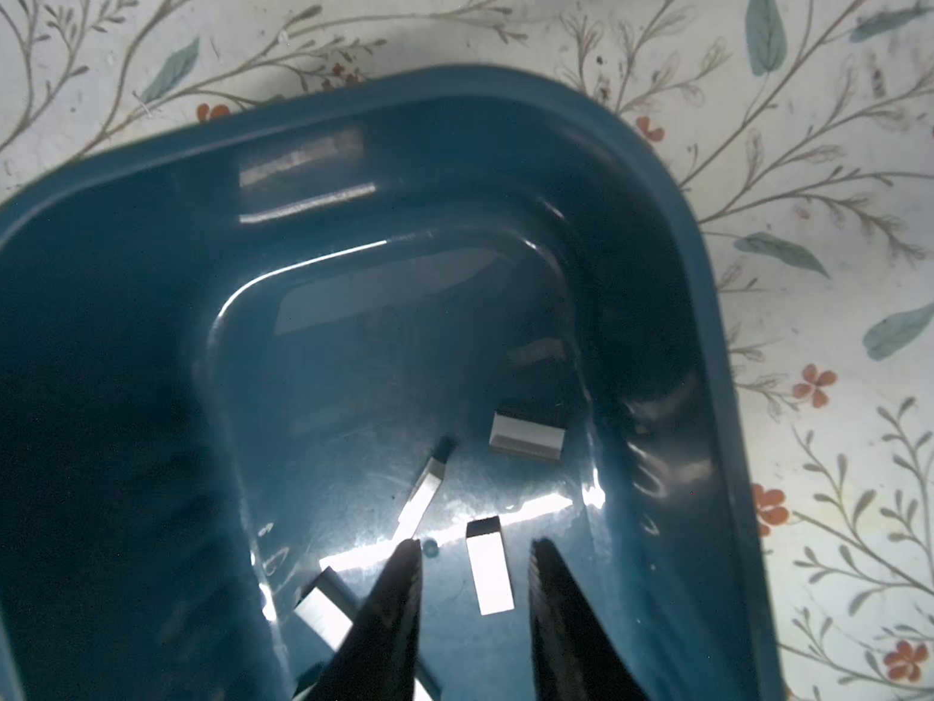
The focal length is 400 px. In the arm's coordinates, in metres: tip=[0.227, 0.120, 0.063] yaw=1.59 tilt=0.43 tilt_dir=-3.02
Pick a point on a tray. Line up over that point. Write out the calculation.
Tray: pixel (295, 117)
Where the gripper would land: (478, 473)
Gap right in the image ≈ -0.033 m
Gap up in the image ≈ 0.090 m
Image right, in the arm's axes = (cos(yaw), sin(yaw)) = (cos(1.59), sin(1.59)) = (-0.019, 1.000)
Image up, in the arm's axes = (-sin(yaw), cos(yaw)) = (-1.000, -0.019)
Move = gap right × image right + gap up × image up = -0.033 × (-0.019, 1.000) + 0.090 × (-1.000, -0.019) = (-0.089, -0.035) m
New position = tip + move = (0.227, 0.120) + (-0.089, -0.035) = (0.138, 0.085) m
Length of the move = √((-0.089)² + (-0.035)²) = 0.096 m
Lined up to begin with (within 0.02 m)? 0.096 ≥ 0.02, so no
